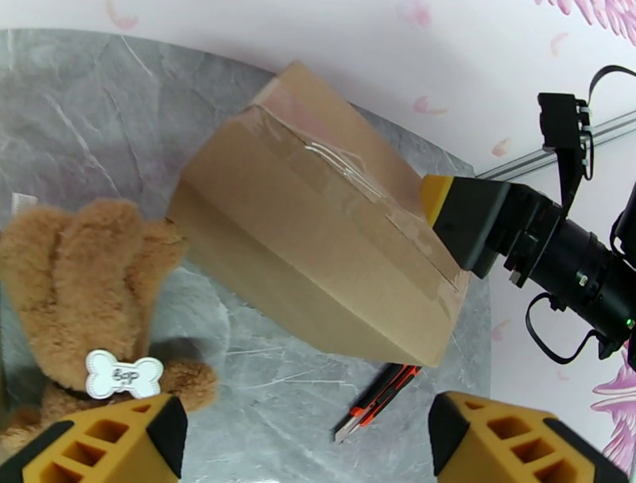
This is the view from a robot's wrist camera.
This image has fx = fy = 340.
How do I get my jaws over to the brown teddy bear? Need all three directions. (in inches) Round it.
=> left 5 inches, up 0 inches, forward 3 inches
right shift needed to reach the box at 296,208?
=> no
How much lateral travel brings the tool tip in line with the white bone-shaped tag at 111,376? (in inches) Round it.
=> left 5 inches
